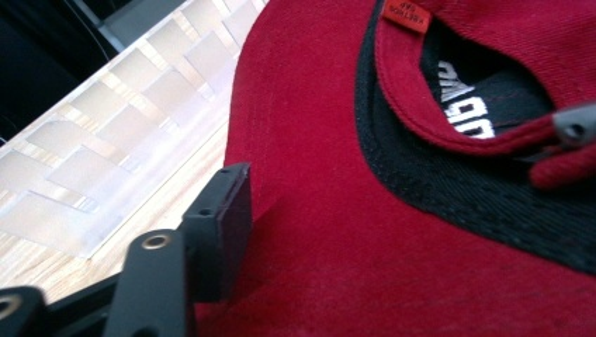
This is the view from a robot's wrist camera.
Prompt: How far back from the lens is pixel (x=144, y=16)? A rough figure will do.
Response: 1.5 m

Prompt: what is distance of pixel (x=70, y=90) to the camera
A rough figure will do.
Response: 1.3 m

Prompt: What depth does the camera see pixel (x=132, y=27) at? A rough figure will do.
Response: 1.5 m

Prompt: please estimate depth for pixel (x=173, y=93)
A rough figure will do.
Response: 0.2 m

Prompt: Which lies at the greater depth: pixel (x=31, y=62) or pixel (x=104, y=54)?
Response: pixel (x=104, y=54)

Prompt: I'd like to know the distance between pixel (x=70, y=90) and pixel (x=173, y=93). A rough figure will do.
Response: 1.5 m

